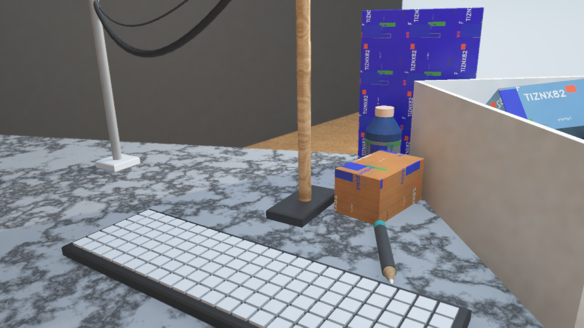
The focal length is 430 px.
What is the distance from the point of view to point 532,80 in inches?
27.06

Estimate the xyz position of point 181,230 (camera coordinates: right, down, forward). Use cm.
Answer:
(-13.7, 8.3, 53.9)

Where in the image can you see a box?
(378, 185)

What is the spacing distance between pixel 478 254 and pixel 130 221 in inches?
17.00

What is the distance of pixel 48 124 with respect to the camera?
2.40m

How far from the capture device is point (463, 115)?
0.52 metres

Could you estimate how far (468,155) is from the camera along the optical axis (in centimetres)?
51.0

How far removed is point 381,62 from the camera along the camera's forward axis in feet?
2.46

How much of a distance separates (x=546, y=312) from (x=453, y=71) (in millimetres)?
436

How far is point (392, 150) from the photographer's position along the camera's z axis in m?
0.70

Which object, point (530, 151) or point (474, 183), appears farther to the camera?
point (474, 183)

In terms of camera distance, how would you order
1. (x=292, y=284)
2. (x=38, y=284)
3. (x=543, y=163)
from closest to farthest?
(x=543, y=163), (x=292, y=284), (x=38, y=284)

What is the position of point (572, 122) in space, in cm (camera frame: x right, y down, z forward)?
(32.2, -4.7, 49.8)

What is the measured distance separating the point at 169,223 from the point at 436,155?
0.37 metres

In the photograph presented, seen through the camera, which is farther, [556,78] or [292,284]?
[556,78]

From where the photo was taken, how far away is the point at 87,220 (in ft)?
2.00

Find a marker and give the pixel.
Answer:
(384, 251)

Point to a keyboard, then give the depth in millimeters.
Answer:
(249,280), 432 millimeters

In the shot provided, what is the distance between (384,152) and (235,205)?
24.2 cm

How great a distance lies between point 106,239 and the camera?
0.52 m
